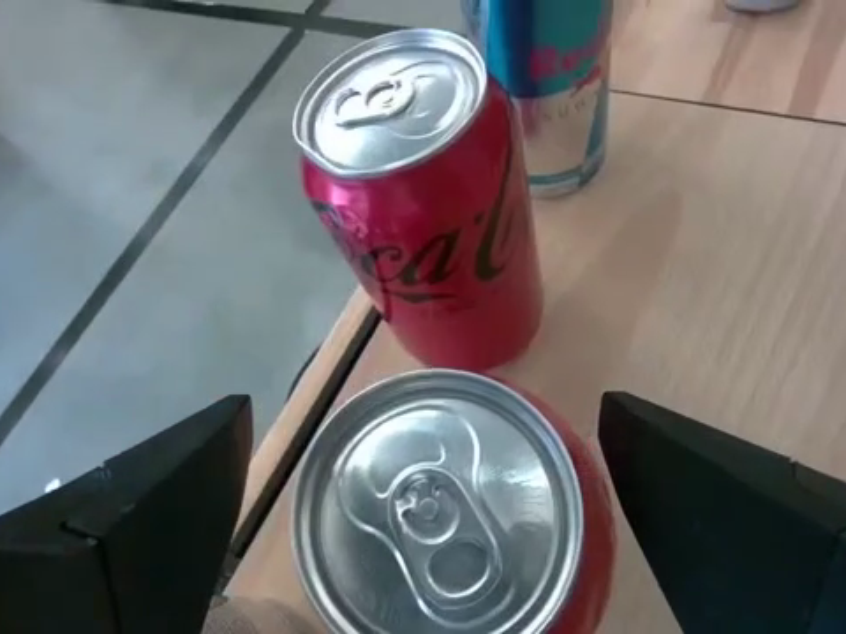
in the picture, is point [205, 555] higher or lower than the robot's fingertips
lower
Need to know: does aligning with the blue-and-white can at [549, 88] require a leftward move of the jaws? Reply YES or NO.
NO
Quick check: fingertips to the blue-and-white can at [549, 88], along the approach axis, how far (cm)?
13.1 cm
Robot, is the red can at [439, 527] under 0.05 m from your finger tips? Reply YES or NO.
YES
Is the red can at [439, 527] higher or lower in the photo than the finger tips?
lower
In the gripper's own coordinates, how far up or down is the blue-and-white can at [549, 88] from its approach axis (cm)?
up: 6.5 cm
